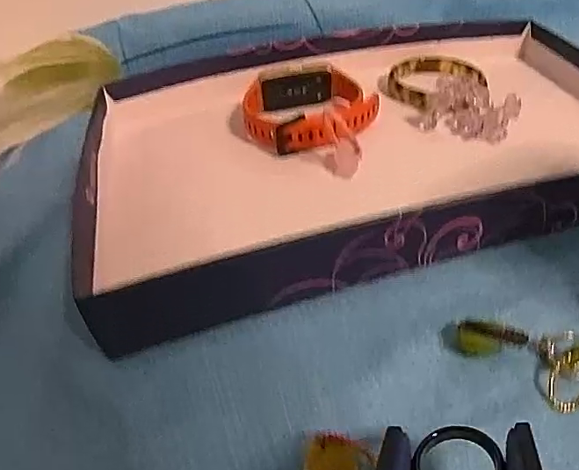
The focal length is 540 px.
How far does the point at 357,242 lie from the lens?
7.36 inches

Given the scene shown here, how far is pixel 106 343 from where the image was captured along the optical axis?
18.4 centimetres

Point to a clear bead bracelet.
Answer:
[474, 118]

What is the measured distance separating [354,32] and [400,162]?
119 mm

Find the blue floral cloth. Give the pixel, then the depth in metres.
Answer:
(12, 441), 0.167 metres

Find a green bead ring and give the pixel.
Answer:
[482, 340]

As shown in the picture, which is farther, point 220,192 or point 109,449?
point 220,192

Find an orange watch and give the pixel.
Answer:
[311, 112]

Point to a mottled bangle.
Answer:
(438,78)

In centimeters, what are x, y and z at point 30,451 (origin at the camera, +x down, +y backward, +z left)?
(6.8, -16.3, 9.5)

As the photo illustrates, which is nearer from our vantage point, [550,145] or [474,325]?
[474,325]

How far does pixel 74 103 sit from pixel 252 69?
150 mm

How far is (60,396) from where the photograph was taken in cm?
17.9

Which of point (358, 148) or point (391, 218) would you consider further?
point (358, 148)

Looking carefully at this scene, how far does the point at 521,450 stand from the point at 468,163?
0.605 feet

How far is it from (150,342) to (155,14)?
282mm

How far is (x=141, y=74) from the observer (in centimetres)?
31.5

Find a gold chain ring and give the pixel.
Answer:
(570, 371)

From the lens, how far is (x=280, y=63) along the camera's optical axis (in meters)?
0.33

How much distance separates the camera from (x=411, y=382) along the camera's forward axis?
0.17m

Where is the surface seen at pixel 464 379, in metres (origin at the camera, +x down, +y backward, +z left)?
(0.047, -0.164, -0.056)

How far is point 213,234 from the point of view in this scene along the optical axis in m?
0.23

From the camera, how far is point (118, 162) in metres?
0.29
